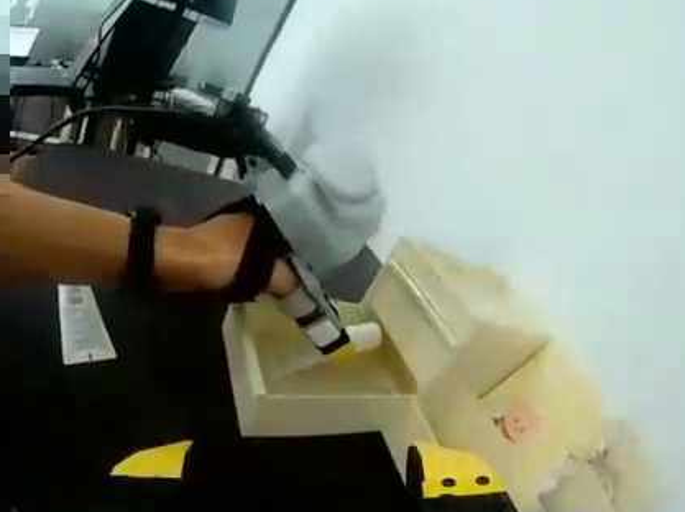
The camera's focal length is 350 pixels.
Which has the lower depth value, the flat white tube at pixel (86, 327) or the spot at (534, 61)?
flat white tube at pixel (86, 327)
Please give distance of the spot at (298, 310) from the flat white tube at pixel (86, 327). In meters, please. Round it. Digits only.
0.18
how far between the spot at (534, 61) and the spot at (562, 335)
In meters, please. Round it. Digits only.
0.43
How far is the spot at (286, 110) from where the picture was taken? In meters, please. Round it. Digits only.
1.45
I wonder if the spot at (298, 310) is further away from the camera than the spot at (562, 335). Answer yes or no.
No
